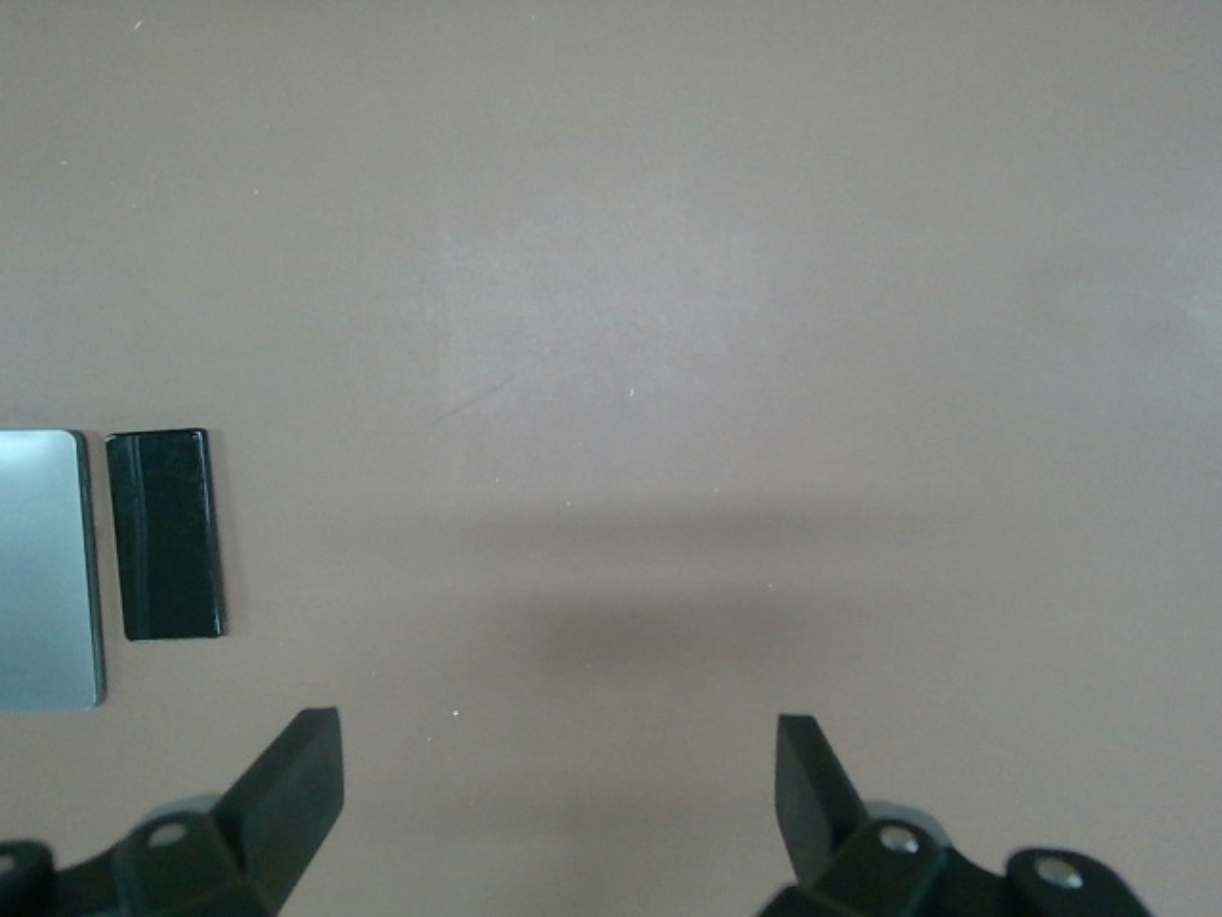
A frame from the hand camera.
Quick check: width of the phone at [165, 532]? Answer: ~0.076 m
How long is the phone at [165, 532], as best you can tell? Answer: ~0.158 m
